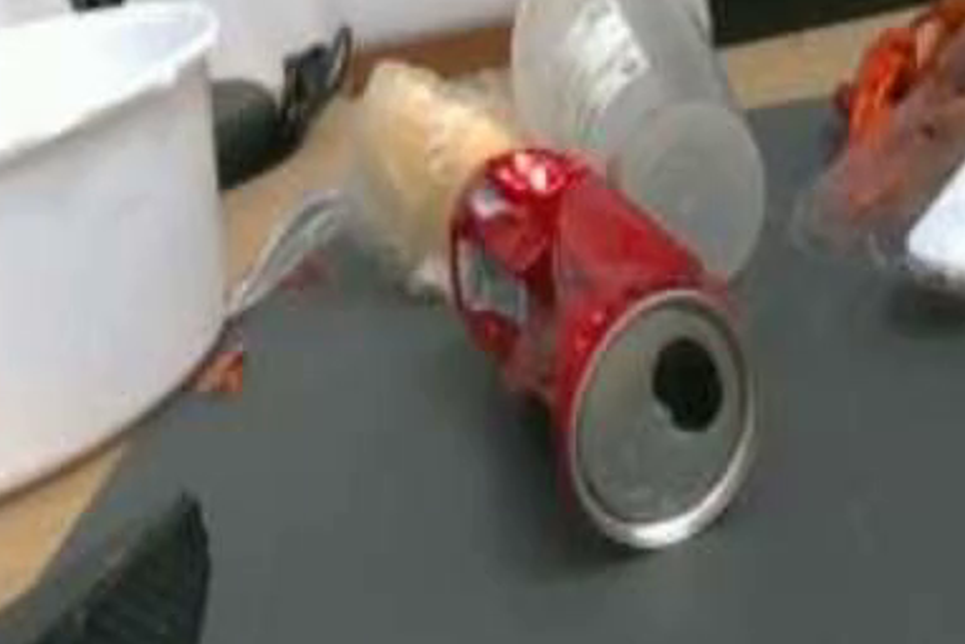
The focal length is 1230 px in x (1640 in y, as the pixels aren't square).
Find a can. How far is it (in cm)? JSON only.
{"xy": [584, 299], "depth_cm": 30.9}
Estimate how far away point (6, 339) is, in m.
0.395
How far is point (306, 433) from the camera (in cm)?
41.3
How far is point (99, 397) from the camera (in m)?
0.425
